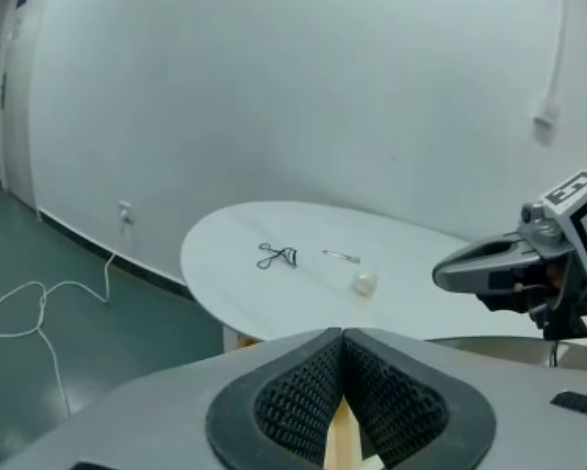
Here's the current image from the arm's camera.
The front-to-back separation from the point at (316,235) back to the point at (240,177) is 31.5 cm.
The front-to-back separation from the point at (406,28) back to the point at (165,364) is 40.4 cm.
The point at (412,74) lies at roughly 61.4 cm from the camera.
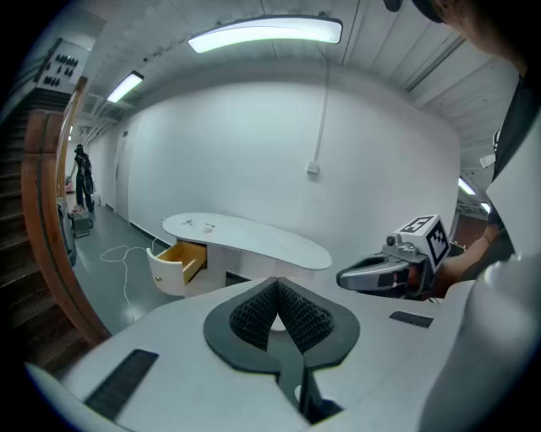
The front-to-back separation from the point at (374,277) back to the point at (241,98) is 87.3 cm.
The front-to-back separation from the point at (278,310) back to the point at (236,181) is 106.8 cm.
The point at (315,124) lies at roughly 95.0 cm from the camera.
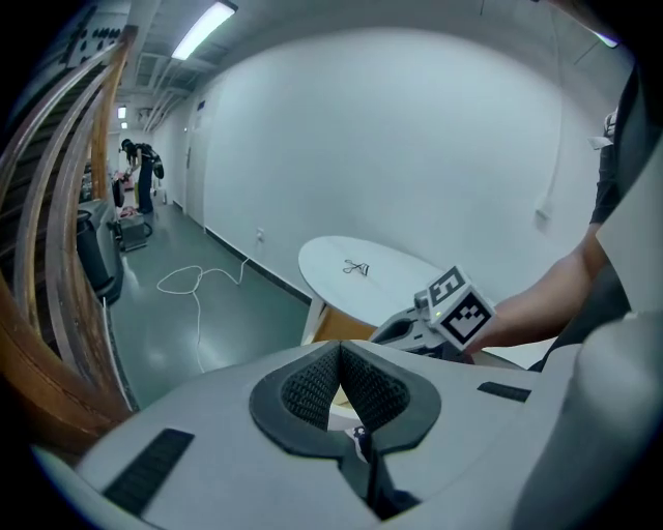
The front-to-back separation from the point at (219,139) back to the point at (205,225) is 57.2 cm.
The point at (277,318) lies at roughly 112.3 cm from the camera.
